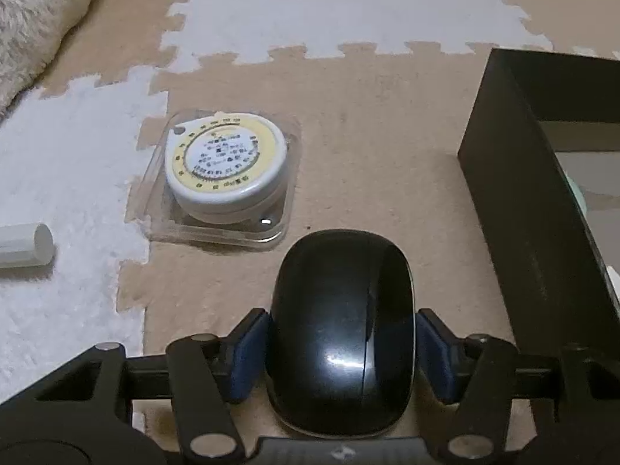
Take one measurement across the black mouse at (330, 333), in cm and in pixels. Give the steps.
Actual size ≈ 4.6 cm
Edge pixels: (268, 333), (414, 333)
Size in the image = 414 - 268 = 146 px
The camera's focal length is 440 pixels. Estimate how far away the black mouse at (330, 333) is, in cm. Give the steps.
Distance = focal length * actual size / size in the image = 440 * 4.6 / 146 = 13.9 cm
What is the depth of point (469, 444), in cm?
6.1
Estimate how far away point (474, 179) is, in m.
0.203
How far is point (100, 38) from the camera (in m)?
0.282
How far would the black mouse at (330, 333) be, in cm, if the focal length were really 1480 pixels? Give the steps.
Distance = focal length * actual size / size in the image = 1480 * 4.6 / 146 = 46.6 cm
